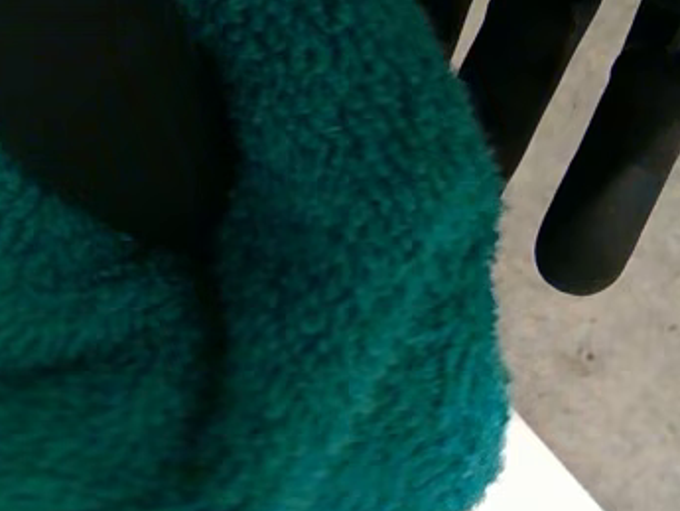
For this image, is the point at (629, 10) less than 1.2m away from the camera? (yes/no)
yes
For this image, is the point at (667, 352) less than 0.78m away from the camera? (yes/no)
yes
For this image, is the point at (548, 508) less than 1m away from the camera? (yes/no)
yes
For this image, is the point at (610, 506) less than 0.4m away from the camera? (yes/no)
no
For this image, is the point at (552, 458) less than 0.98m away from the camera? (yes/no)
yes
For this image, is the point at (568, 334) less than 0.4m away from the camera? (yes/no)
no
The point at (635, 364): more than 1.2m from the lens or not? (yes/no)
no
